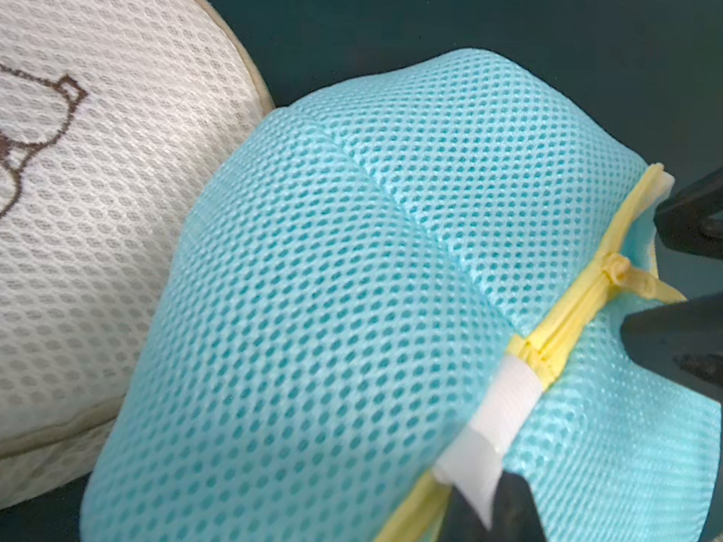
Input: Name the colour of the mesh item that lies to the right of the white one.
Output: light blue
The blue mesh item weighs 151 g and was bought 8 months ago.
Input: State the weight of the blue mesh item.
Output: 151 g
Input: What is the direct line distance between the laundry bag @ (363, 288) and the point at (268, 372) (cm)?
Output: 2.3
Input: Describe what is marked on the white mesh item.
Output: a brown outline drawing
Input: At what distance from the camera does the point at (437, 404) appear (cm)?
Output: 10.0
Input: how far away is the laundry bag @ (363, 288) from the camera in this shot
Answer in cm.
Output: 11.0
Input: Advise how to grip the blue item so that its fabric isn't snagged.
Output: pinch it gently, without dragging the mesh
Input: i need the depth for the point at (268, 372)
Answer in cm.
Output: 11.0
